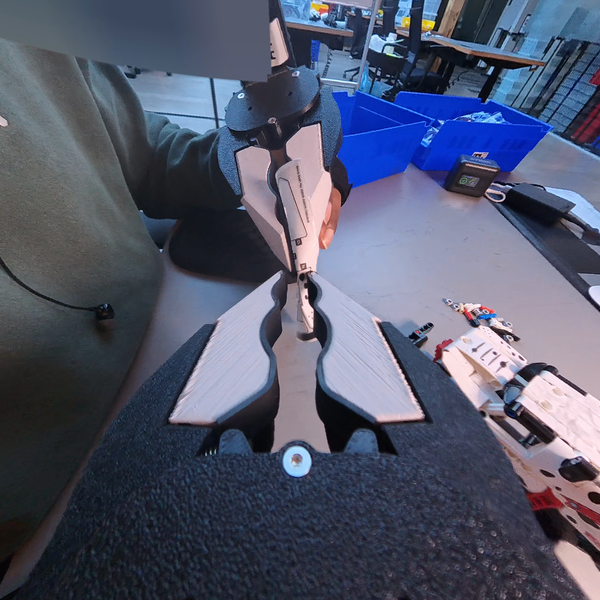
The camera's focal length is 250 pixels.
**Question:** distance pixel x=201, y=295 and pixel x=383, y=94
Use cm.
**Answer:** My estimate is 264.6 cm.

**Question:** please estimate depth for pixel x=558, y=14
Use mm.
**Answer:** I'd estimate 3625 mm.

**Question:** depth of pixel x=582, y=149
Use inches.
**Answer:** The depth is 133.4 in.

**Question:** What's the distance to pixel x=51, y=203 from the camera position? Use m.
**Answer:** Approximately 0.173 m.

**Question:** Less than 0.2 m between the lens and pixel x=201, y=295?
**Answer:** No.

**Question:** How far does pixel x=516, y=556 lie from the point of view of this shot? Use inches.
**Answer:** Approximately 1.6 in.

